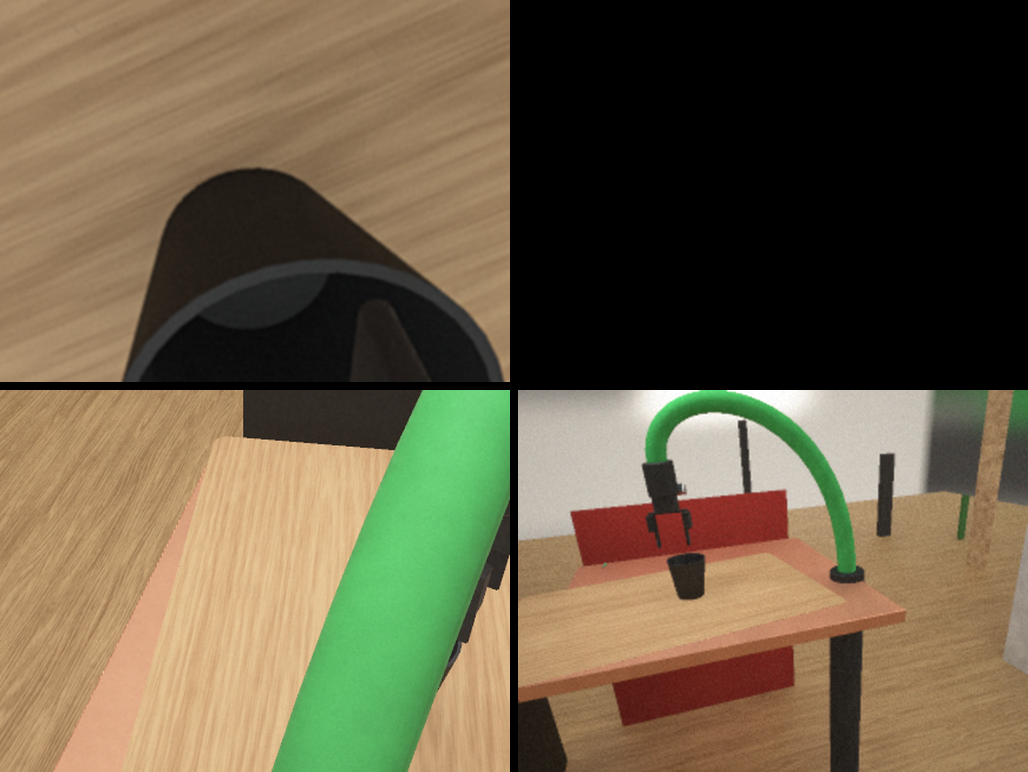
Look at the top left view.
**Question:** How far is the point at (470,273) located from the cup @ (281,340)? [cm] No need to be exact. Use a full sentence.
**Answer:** A string stretched from the point at (470,273) to the cup @ (281,340) would measure 7 cm.

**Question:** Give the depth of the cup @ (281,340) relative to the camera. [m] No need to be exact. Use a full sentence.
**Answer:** The cup @ (281,340) appears at a camera distance of 0.25 m.

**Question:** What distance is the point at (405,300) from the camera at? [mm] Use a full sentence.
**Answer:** The range from the camera to the point at (405,300) is 203 mm.

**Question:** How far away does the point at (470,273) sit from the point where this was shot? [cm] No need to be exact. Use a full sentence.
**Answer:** The distance between the lens and the point at (470,273) is 27 cm.

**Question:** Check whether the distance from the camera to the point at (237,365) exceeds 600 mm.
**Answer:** No.

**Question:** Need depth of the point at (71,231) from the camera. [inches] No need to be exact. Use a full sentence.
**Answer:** Seen from the camera, the point at (71,231) lies at a depth of 9 in.

